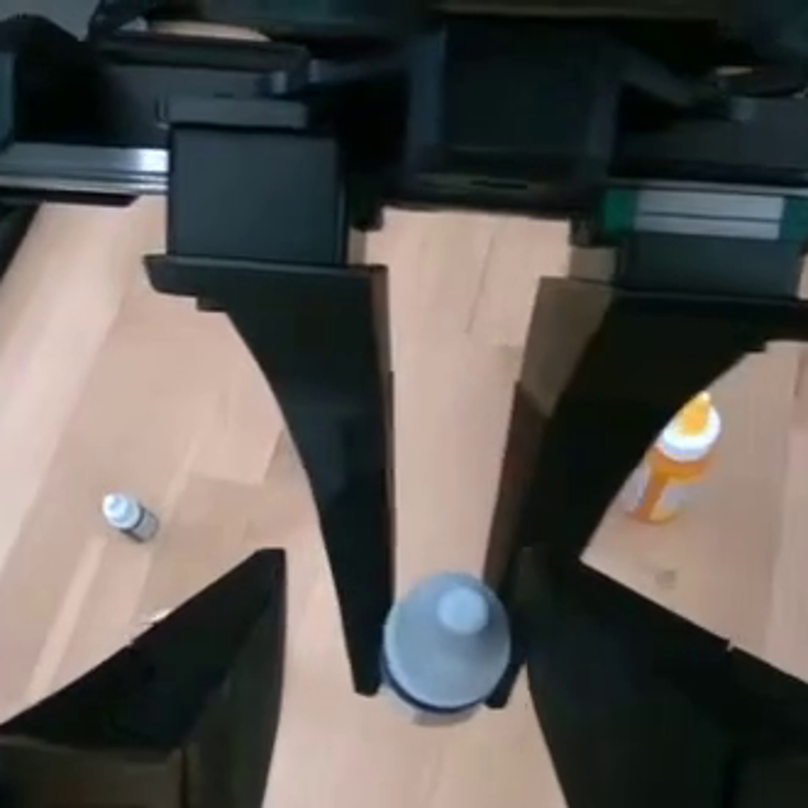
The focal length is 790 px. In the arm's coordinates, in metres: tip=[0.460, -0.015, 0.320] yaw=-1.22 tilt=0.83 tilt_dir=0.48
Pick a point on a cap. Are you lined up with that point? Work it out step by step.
Cap: pixel (443, 640)
Where the gripper would land, going straight down: (412, 585)
Error right in the picture ≈ 0.004 m
Error up in the picture ≈ -0.008 m
Picture right, in the arm's axes = (cos(yaw), sin(yaw)) = (cos(-1.22), sin(-1.22)) = (0.344, -0.939)
Picture up, in the arm's axes = (-sin(yaw), cos(yaw)) = (0.939, 0.344)
Move = error right · picture right + error up · picture up = 0.004 · (0.344, -0.939) + (-0.008) · (0.939, 0.344) = (-0.006, -0.007) m
New position = tip + move = (0.460, -0.015) + (-0.006, -0.007) = (0.454, -0.022) m
Distance to move = √((-0.006)² + (-0.007)²) = 0.009 m
Lined up (within 0.02 m)? 0.009 < 0.02, so yes
